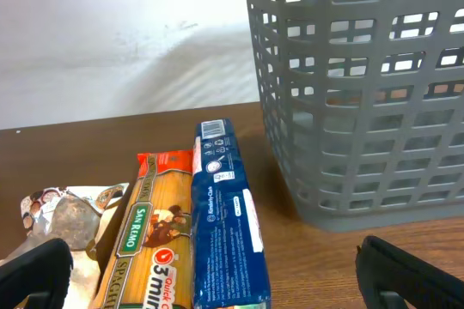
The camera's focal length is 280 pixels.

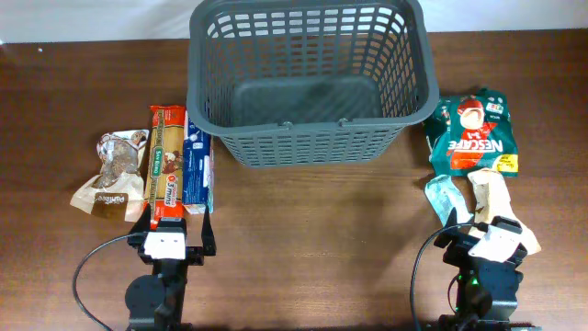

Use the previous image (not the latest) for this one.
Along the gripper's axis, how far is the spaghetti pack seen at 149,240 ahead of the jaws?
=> 145 mm
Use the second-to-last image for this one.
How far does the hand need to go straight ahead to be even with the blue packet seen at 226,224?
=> 112 mm
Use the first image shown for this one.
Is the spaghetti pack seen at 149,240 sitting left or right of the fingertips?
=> Left
